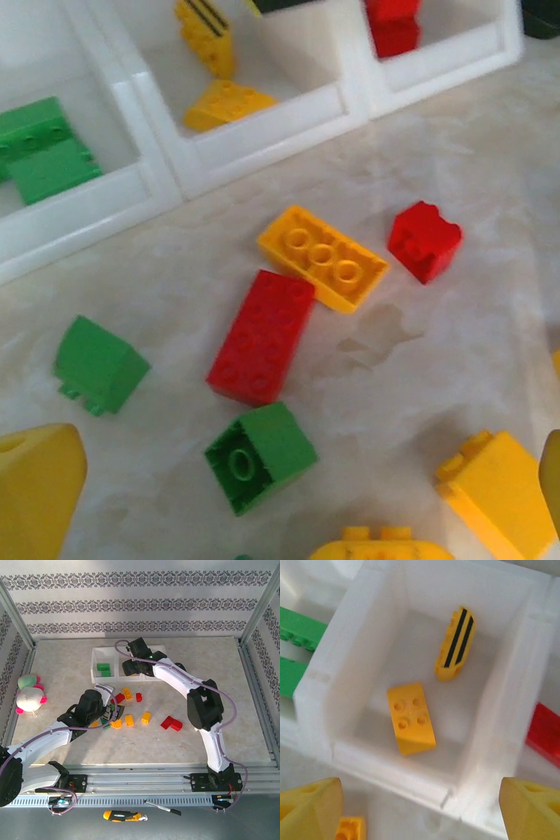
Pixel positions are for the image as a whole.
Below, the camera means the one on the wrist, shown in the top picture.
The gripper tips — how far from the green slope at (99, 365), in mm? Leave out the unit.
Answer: 146
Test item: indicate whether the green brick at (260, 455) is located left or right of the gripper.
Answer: left
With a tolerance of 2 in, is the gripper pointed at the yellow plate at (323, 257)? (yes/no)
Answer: Yes
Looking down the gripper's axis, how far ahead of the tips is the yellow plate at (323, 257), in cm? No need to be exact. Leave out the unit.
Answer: 16
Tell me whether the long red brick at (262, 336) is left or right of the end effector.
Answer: left
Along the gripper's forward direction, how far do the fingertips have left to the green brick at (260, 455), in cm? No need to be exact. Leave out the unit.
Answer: 6
